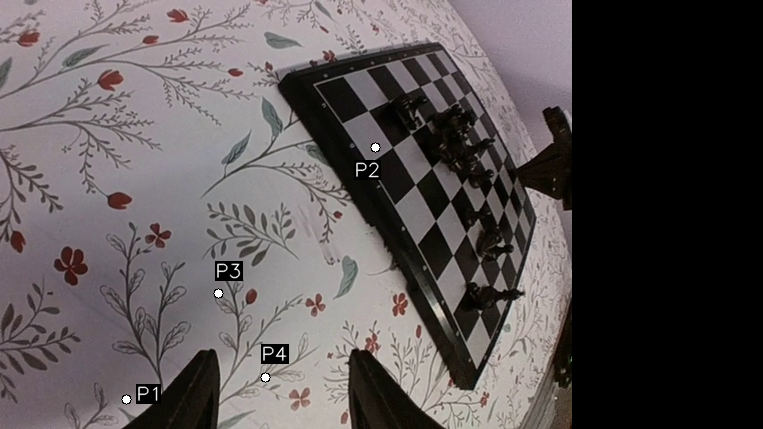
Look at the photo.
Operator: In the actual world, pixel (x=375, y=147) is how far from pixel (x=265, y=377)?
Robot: 0.158 metres or so.
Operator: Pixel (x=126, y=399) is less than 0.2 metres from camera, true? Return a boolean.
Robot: True
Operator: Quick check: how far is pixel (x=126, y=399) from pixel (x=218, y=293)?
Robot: 0.071 metres or so.
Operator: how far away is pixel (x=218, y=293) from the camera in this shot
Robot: 0.145 metres from the camera.
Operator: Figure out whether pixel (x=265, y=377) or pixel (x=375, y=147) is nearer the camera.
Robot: The nearer one is pixel (x=265, y=377).
